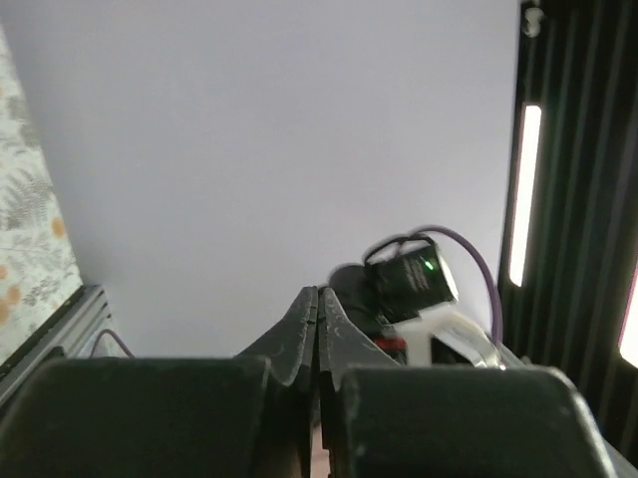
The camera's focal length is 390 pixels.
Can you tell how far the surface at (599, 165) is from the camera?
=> It's roughly 196.1 centimeters from the lens.
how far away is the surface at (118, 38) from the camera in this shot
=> Depth: 69.9 centimeters.
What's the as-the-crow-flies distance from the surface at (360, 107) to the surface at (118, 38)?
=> It comes to 47.0 centimeters.
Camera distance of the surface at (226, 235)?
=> Approximately 84.5 centimeters.
